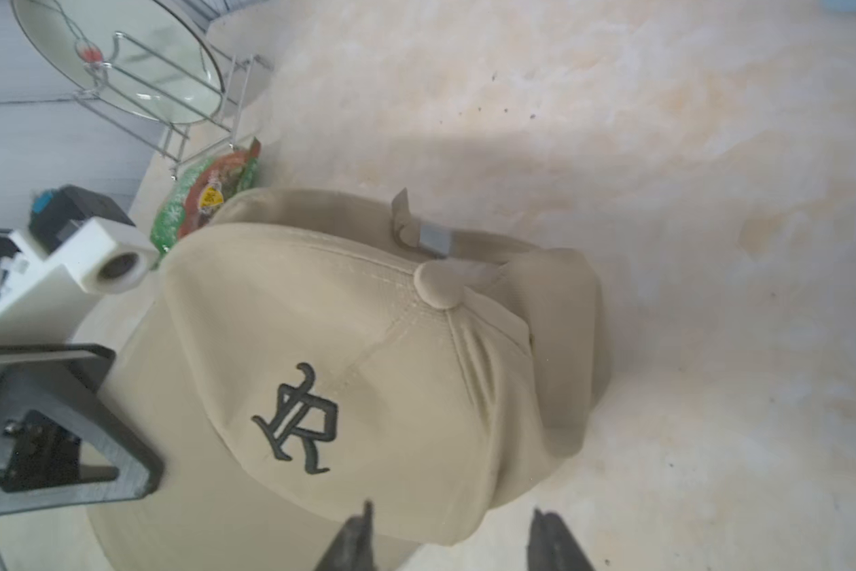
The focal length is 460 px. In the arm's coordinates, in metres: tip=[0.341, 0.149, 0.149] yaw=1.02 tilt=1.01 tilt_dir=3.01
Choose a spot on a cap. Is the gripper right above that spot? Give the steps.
Cap: at (330, 373)
Going straight down, the gripper lands at: (625, 503)
Error right in the image ~ -0.075 m
Error up in the image ~ 0.041 m
Image right, in the arm's axes = (cos(yaw), sin(yaw)) = (cos(1.02), sin(1.02)) = (0.523, 0.852)
Image up, in the arm's axes = (-sin(yaw), cos(yaw)) = (-0.852, 0.523)
Move = error right * image right + error up * image up = -0.075 * (0.523, 0.852) + 0.041 * (-0.852, 0.523) = (-0.074, -0.042) m
Target = tip + move = (0.341, 0.149) + (-0.074, -0.042) = (0.267, 0.107) m
Distance to move = sqrt((-0.074)**2 + (-0.042)**2) = 0.085 m
Lined up (within 0.02 m)? 0.085 >= 0.02, so no
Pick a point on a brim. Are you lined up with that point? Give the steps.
Brim: at (217, 548)
Going straight down, the gripper lands at: (625, 503)
Error right in the image ~ -0.173 m
Error up in the image ~ -0.020 m
Image right, in the arm's axes = (cos(yaw), sin(yaw)) = (cos(1.02), sin(1.02)) = (0.523, 0.852)
Image up, in the arm's axes = (-sin(yaw), cos(yaw)) = (-0.852, 0.523)
Move = error right * image right + error up * image up = -0.173 * (0.523, 0.852) + (-0.020) * (-0.852, 0.523) = (-0.073, -0.158) m
Target = tip + move = (0.341, 0.149) + (-0.073, -0.158) = (0.268, -0.009) m
Distance to move = sqrt((-0.073)**2 + (-0.158)**2) = 0.174 m
Lined up (within 0.02 m)? 0.174 >= 0.02, so no
